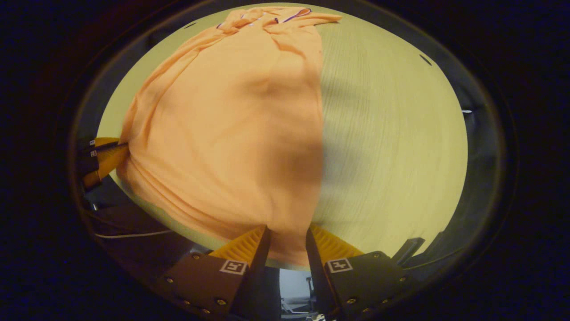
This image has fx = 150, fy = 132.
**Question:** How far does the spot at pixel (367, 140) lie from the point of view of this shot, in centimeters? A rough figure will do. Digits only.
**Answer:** 12

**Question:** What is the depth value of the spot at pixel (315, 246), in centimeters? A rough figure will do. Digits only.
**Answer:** 9

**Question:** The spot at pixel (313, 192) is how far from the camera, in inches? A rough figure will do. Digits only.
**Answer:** 5

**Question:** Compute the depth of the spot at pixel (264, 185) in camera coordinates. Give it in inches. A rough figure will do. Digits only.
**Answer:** 5

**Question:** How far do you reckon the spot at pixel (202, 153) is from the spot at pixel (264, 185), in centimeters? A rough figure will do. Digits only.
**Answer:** 7

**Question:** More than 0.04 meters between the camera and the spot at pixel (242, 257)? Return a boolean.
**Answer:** True

